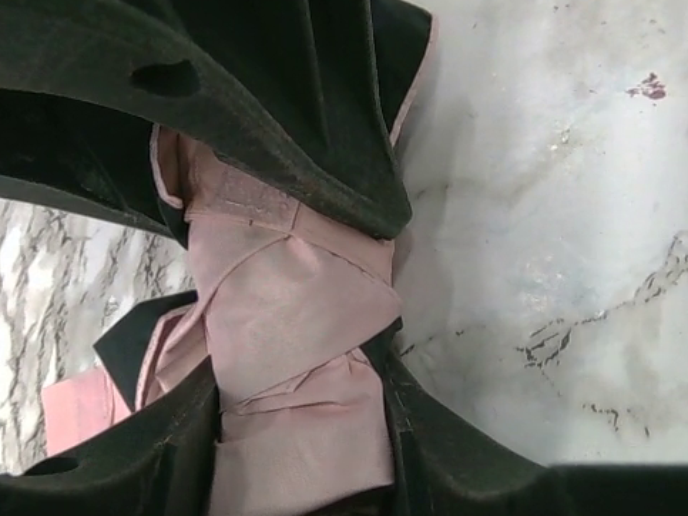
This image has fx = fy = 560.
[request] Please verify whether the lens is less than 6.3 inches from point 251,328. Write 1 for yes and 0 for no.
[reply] 1
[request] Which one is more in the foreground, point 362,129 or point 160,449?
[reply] The closer one is point 160,449.
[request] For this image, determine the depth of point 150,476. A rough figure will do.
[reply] Close to 3 inches.
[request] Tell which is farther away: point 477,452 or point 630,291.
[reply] point 630,291
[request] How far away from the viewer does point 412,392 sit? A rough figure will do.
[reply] That's 4 inches.
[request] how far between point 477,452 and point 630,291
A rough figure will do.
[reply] That's roughly 3 inches.
